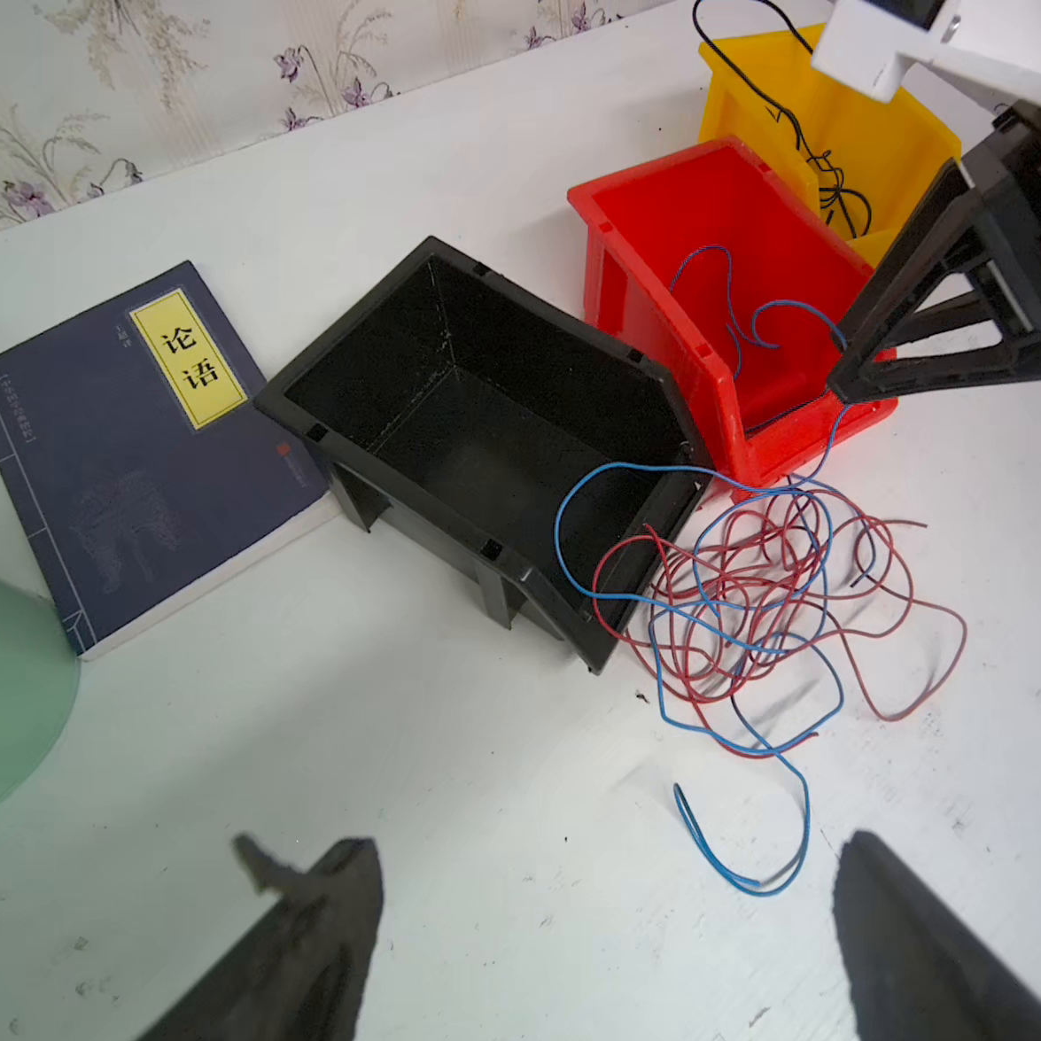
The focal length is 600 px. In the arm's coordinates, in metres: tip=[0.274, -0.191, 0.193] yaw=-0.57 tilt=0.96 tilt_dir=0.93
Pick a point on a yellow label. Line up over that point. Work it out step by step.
Yellow label: at (192, 363)
Spot straight below the gripper: (569, 864)
Error right in the picture ~ -0.219 m
Error up in the picture ~ 0.233 m
Picture right, in the arm's axes = (cos(yaw), sin(yaw)) = (cos(-0.57), sin(-0.57)) = (0.842, -0.540)
Picture up, in the arm's axes = (-sin(yaw), cos(yaw)) = (0.540, 0.842)
Move = error right * picture right + error up * picture up = -0.219 * (0.842, -0.540) + 0.233 * (0.540, 0.842) = (-0.059, 0.314) m
New position = tip + move = (0.274, -0.191) + (-0.059, 0.314) = (0.215, 0.123) m
Distance to move = sqrt((-0.059)**2 + 0.314**2) = 0.319 m
Already lined up (within 0.02 m)? 0.319 >= 0.02, so no
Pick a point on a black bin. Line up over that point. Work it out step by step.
Black bin: at (464, 396)
Spot straight below the gripper: (569, 864)
Error right in the picture ~ -0.069 m
Error up in the picture ~ 0.228 m
Picture right, in the arm's axes = (cos(yaw), sin(yaw)) = (cos(-0.57), sin(-0.57)) = (0.842, -0.540)
Picture up, in the arm's axes = (-sin(yaw), cos(yaw)) = (0.540, 0.842)
Move = error right * picture right + error up * picture up = -0.069 * (0.842, -0.540) + 0.228 * (0.540, 0.842) = (0.065, 0.229) m
New position = tip + move = (0.274, -0.191) + (0.065, 0.229) = (0.339, 0.038) m
Distance to move = sqrt(0.065**2 + 0.229**2) = 0.238 m
Already lined up (within 0.02 m)? 0.238 >= 0.02, so no
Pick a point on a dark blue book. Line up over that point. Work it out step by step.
Dark blue book: at (157, 481)
Spot straight below the gripper: (569, 864)
Error right in the picture ~ -0.217 m
Error up in the picture ~ 0.162 m
Picture right, in the arm's axes = (cos(yaw), sin(yaw)) = (cos(-0.57), sin(-0.57)) = (0.842, -0.540)
Picture up, in the arm's axes = (-sin(yaw), cos(yaw)) = (0.540, 0.842)
Move = error right * picture right + error up * picture up = -0.217 * (0.842, -0.540) + 0.162 * (0.540, 0.842) = (-0.095, 0.254) m
New position = tip + move = (0.274, -0.191) + (-0.095, 0.254) = (0.179, 0.063) m
Distance to move = sqrt((-0.095)**2 + 0.254**2) = 0.271 m
Already lined up (within 0.02 m)? 0.271 >= 0.02, so no
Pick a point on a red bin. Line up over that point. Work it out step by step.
Red bin: at (701, 197)
Spot straight below the gripper: (569, 864)
Error right in the picture ~ 0.070 m
Error up in the picture ~ 0.344 m
Picture right, in the arm's axes = (cos(yaw), sin(yaw)) = (cos(-0.57), sin(-0.57)) = (0.842, -0.540)
Picture up, in the arm's axes = (-sin(yaw), cos(yaw)) = (0.540, 0.842)
Move = error right * picture right + error up * picture up = 0.070 * (0.842, -0.540) + 0.344 * (0.540, 0.842) = (0.245, 0.252) m
New position = tip + move = (0.274, -0.191) + (0.245, 0.252) = (0.519, 0.061) m
Distance to move = sqrt(0.245**2 + 0.252**2) = 0.351 m
Already lined up (within 0.02 m)? 0.351 >= 0.02, so no
